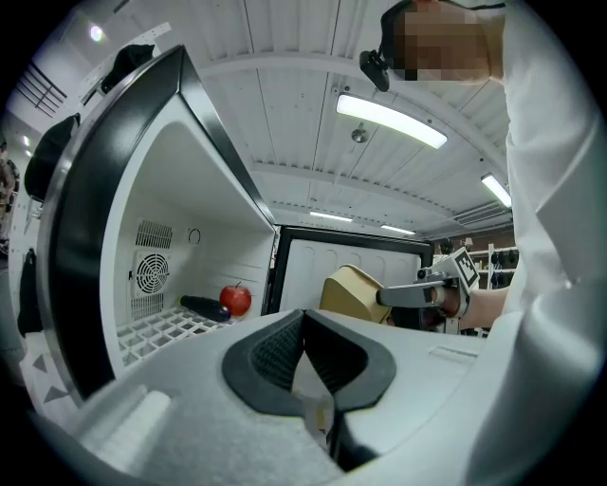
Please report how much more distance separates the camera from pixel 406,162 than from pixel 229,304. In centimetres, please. ~161 centimetres.
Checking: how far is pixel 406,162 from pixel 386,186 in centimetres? ~88 centimetres.
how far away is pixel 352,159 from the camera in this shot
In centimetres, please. ~219 centimetres.
